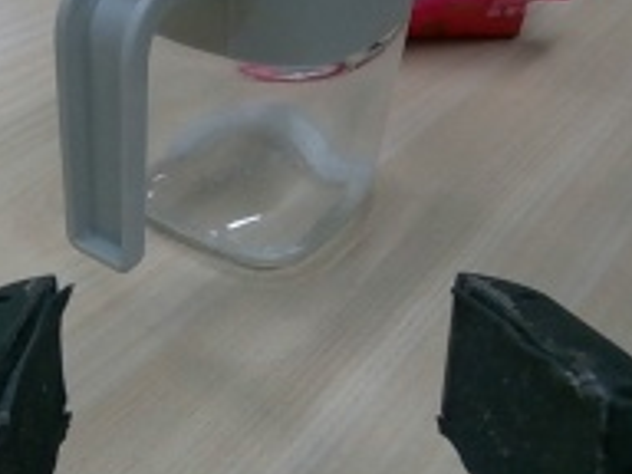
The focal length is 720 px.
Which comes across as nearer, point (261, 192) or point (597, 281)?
point (261, 192)

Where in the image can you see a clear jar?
(278, 156)

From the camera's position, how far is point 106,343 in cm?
18.7

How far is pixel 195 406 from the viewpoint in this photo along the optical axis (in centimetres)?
17.5

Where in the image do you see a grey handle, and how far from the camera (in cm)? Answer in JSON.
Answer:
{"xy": [100, 126], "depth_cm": 16.1}

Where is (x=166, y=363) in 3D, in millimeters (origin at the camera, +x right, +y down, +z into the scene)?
(-40, 34, 184)

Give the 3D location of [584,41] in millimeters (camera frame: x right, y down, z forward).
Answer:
(124, -92, 366)

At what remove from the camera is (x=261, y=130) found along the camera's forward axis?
188 millimetres

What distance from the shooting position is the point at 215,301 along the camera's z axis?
20.4 centimetres

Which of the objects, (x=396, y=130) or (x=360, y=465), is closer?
(x=360, y=465)

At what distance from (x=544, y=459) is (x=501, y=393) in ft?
0.034

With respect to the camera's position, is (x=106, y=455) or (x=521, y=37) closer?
(x=106, y=455)

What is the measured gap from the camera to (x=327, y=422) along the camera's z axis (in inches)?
6.99

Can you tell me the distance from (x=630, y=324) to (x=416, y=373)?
6.8 centimetres

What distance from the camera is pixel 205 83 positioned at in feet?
0.596

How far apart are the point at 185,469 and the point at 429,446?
59 millimetres

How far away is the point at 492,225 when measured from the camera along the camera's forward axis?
24.7 centimetres

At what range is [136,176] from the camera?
16.2 centimetres

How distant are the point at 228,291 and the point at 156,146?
4.7 centimetres
